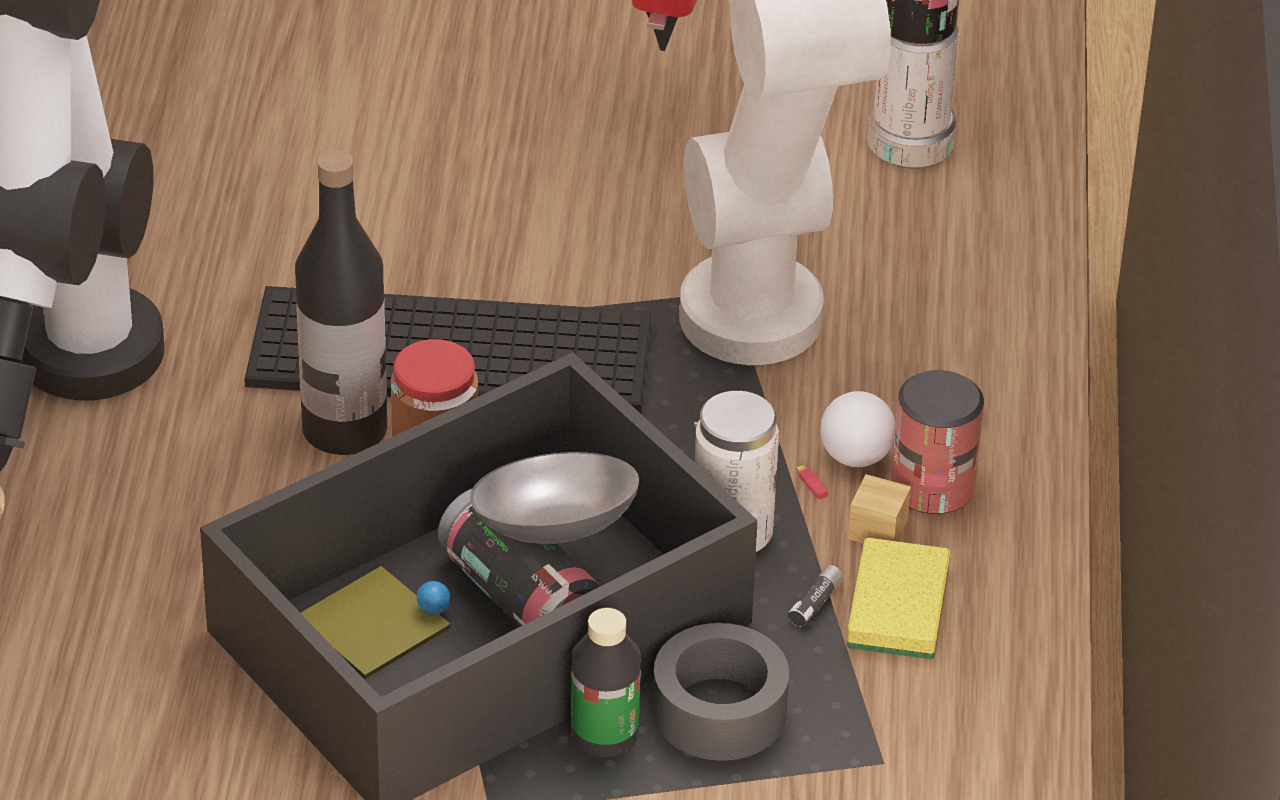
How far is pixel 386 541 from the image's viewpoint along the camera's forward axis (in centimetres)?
343.5

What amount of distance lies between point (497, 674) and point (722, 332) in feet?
1.75

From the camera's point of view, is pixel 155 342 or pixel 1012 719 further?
pixel 155 342

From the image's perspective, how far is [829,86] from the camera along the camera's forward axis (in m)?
3.34

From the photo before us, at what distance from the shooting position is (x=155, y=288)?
3.71 meters

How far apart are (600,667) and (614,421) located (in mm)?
292

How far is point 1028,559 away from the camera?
11.355 feet

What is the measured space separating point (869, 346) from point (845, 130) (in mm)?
322

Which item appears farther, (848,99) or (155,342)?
(848,99)

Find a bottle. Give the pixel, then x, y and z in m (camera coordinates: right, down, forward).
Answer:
[341,321], at (-0.257, -0.067, 3.438)

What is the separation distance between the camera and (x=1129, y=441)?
15.091 ft

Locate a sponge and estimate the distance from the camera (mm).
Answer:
(898, 598), 3386 mm

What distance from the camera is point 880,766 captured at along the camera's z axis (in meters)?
3.27

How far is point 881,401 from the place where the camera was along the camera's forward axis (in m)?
3.52

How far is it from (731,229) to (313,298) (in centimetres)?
38.4

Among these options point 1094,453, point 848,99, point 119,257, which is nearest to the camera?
point 119,257

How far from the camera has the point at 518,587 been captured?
3.33m

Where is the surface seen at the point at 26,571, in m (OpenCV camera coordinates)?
(-0.525, 0.147, 3.422)

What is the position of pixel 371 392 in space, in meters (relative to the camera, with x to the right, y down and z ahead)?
(-0.235, -0.007, 3.507)
